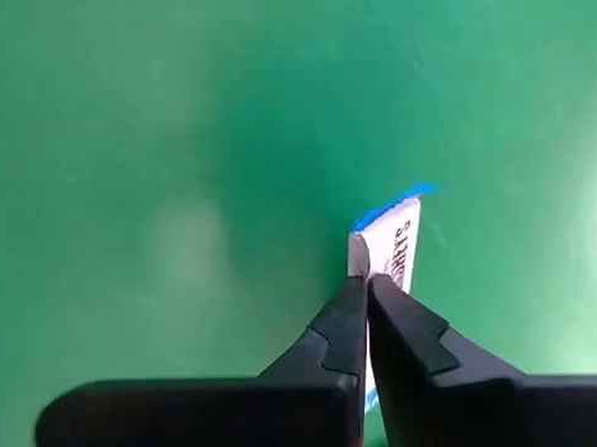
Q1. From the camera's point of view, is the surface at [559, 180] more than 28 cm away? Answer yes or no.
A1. no

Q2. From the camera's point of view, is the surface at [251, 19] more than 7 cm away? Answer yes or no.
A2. yes

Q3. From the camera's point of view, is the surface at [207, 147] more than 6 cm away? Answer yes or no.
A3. yes

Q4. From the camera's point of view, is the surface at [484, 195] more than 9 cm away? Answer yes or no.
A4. yes

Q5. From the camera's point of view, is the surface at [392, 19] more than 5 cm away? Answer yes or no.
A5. yes

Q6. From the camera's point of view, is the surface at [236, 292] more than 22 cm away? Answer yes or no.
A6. no

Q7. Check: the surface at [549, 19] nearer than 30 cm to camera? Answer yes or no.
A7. yes

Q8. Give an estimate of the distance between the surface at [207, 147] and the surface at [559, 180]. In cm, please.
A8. around 12.4 cm

